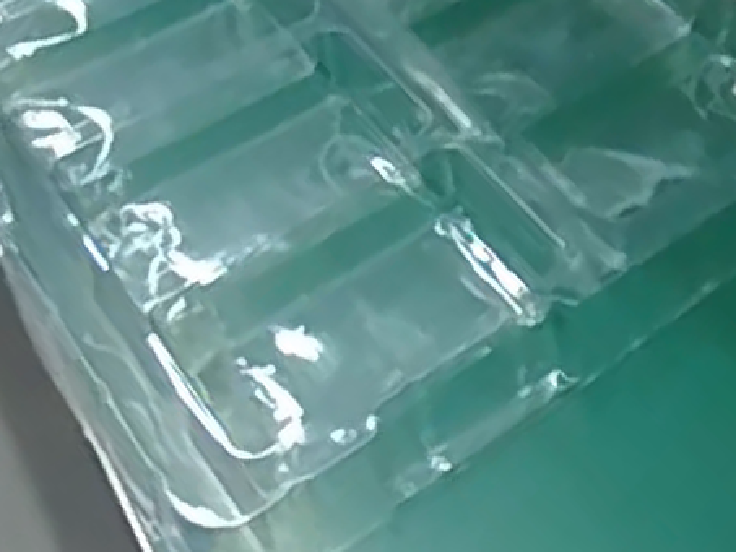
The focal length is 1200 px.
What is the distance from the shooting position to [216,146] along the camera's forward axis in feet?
1.064

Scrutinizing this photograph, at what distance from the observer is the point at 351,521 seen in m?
0.264

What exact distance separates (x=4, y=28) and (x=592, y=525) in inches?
7.78

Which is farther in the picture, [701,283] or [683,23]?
[683,23]

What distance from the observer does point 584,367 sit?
0.916 feet

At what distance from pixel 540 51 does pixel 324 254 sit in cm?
9.2

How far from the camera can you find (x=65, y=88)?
13.20 inches

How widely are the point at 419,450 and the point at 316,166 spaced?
88mm

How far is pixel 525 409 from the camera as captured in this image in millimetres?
275

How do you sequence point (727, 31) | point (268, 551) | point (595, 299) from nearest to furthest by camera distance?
point (268, 551) → point (595, 299) → point (727, 31)

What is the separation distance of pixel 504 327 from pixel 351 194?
0.054m

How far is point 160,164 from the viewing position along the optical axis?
31.9cm

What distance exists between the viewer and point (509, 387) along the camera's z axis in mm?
277

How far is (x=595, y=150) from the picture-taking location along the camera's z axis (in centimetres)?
31.1

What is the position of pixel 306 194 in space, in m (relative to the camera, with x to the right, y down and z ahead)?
(-0.016, -0.021, 0.316)

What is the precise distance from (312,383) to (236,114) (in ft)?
0.276

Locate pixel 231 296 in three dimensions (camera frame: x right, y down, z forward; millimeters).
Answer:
(-32, 4, 298)

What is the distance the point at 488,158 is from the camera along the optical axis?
0.298m

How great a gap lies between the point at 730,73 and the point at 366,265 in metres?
0.121

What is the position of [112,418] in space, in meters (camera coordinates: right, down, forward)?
(-0.057, 0.031, 0.290)

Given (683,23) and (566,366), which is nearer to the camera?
(566,366)

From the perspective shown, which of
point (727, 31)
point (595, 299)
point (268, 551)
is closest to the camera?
point (268, 551)
